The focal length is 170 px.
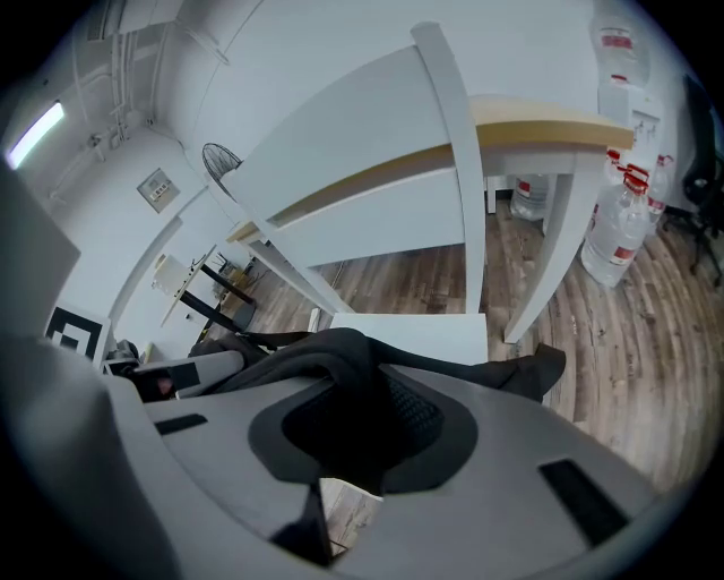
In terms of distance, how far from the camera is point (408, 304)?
94.2cm

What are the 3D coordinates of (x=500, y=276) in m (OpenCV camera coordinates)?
(0.712, -0.040, 0.759)

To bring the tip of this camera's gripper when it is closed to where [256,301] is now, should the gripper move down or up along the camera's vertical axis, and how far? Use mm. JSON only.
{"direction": "down", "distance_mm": 160}

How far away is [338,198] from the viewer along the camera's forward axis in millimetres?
233

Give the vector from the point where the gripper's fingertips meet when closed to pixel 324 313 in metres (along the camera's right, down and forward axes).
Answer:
(-0.290, 0.157, 1.122)

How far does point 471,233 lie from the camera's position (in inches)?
7.84

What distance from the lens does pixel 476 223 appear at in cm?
18.5

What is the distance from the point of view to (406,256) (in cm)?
116.3

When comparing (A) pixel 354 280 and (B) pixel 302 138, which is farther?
(A) pixel 354 280

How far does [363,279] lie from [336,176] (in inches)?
41.46

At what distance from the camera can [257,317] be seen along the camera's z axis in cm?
167.4

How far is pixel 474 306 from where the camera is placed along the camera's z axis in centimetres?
30.9

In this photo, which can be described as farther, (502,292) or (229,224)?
(229,224)

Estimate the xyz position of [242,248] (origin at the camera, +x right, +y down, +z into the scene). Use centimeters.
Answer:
(-224.7, -66.3, 274.0)

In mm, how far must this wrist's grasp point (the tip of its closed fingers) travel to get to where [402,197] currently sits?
190

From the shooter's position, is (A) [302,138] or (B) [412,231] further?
(B) [412,231]

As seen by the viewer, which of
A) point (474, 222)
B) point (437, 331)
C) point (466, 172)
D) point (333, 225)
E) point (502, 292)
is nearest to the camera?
point (466, 172)

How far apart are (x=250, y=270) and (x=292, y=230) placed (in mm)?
3155

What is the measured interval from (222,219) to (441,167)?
3511mm

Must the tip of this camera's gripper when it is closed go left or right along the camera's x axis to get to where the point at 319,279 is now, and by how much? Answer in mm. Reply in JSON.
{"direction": "left", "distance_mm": 105}

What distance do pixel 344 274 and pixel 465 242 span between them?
1.200 m

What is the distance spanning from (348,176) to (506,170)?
7.84 inches

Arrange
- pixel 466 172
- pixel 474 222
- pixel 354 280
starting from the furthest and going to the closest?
pixel 354 280 → pixel 474 222 → pixel 466 172

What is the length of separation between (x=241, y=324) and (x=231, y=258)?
1569mm

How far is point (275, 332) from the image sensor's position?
1.373m

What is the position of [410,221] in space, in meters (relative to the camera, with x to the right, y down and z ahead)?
(0.061, -0.085, 0.218)

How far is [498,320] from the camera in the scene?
66.4 cm
